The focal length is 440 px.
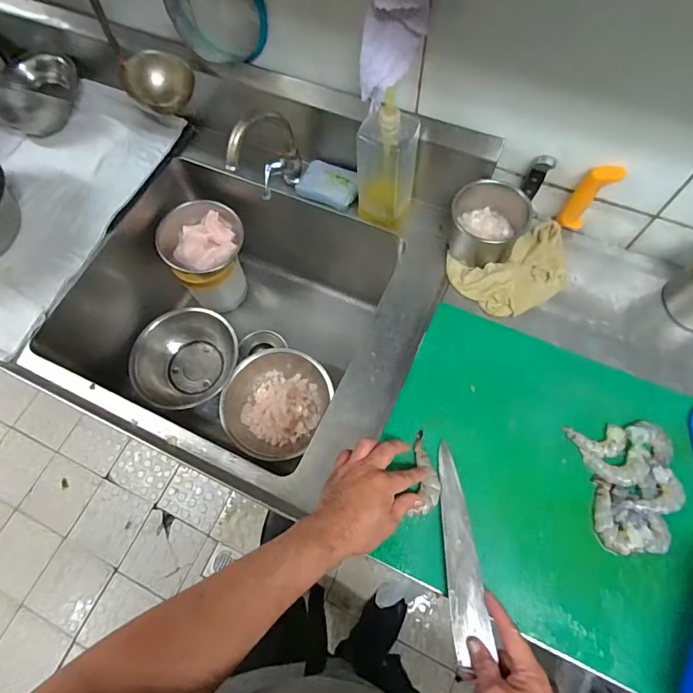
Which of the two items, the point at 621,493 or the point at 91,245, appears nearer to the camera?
the point at 621,493

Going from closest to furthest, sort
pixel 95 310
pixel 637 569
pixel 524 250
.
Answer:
pixel 637 569, pixel 524 250, pixel 95 310

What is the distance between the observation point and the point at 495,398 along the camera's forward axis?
0.644 meters

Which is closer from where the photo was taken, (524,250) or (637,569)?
(637,569)

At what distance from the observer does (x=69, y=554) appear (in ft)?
5.096

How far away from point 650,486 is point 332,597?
3.635 ft

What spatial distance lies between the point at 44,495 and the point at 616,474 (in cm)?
185.7

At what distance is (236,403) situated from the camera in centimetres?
101.6

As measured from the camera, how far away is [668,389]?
0.641 metres

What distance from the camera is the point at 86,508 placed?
159.8 cm

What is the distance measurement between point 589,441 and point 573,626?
228mm

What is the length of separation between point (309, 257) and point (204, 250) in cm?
29.9

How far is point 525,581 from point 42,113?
120.9 cm

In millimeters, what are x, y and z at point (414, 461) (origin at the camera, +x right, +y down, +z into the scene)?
(92, 156, 604)

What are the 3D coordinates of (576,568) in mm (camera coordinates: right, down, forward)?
(288, 278, 555)

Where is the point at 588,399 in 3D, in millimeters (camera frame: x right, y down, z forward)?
(348, 76, 640)

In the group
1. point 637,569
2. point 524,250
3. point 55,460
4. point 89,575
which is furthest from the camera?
point 55,460

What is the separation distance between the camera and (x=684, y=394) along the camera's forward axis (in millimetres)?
639

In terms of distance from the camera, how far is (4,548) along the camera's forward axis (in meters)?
1.590

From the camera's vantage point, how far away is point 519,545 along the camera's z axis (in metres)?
0.571

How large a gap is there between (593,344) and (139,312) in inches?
37.79

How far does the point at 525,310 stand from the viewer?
27.82 inches

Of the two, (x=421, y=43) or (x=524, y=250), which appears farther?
(x=524, y=250)
